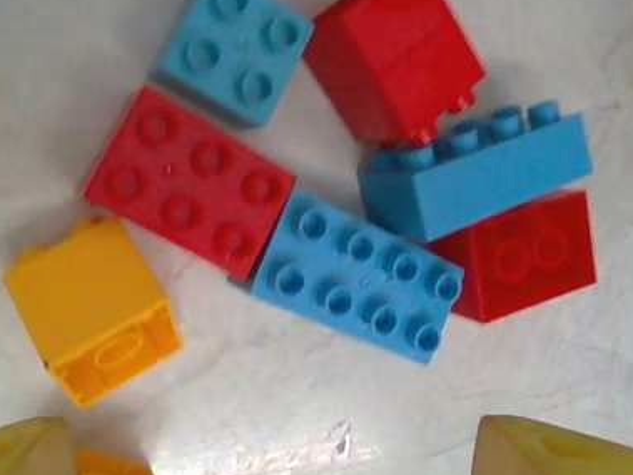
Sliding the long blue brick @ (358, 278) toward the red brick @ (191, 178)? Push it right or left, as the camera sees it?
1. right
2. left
2.

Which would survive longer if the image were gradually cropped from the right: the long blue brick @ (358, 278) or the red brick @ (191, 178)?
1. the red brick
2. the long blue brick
1.

